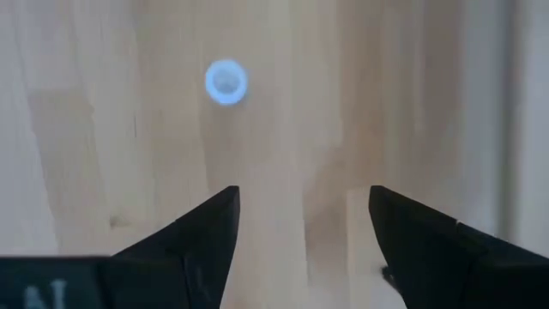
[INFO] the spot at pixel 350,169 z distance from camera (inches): 11.6
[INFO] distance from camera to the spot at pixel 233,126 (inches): 10.5
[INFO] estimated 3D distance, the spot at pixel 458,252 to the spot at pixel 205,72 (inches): 9.5
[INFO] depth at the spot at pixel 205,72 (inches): 10.0
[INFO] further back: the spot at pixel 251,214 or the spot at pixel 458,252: spot at pixel 251,214
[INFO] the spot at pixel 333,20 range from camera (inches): 10.6
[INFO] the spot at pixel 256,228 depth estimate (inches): 11.2
